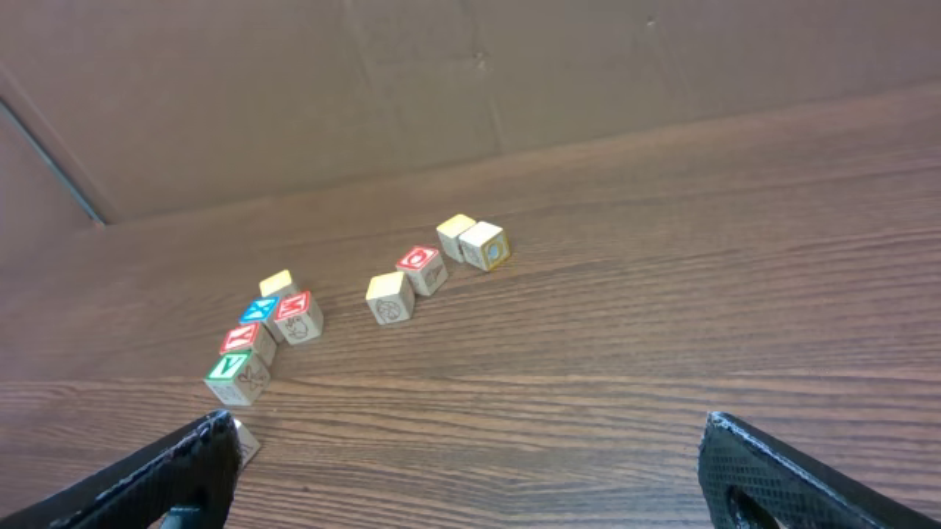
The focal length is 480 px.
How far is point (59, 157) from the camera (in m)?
0.844
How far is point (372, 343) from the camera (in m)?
0.394
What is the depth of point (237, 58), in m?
0.644
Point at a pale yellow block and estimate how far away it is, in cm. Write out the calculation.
Pixel: (459, 222)
Edges: (447, 255), (458, 215)
Apparent size = sqrt((458 - 447)^2 + (255 - 215)^2) = 41 px
True size: about 3.9 cm
Distance from the camera = focal length * true size / apparent size = 480 * 3.9 / 41 = 45.7 cm
